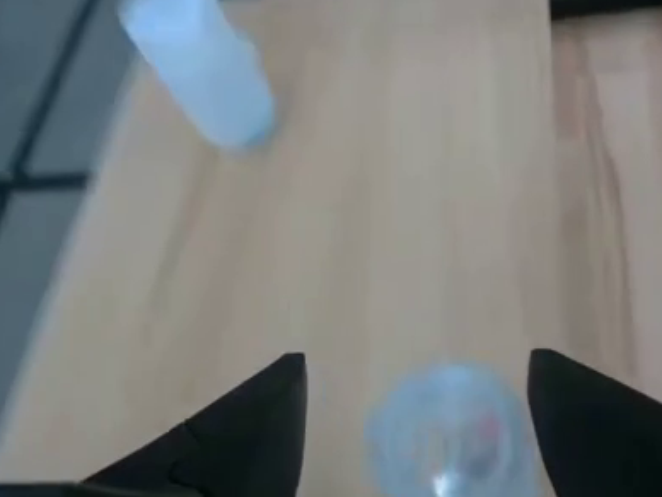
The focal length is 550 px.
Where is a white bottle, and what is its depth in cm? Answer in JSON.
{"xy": [198, 53], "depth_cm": 19.0}
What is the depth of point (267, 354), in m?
0.186
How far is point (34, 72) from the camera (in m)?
2.008
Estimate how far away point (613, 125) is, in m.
0.360
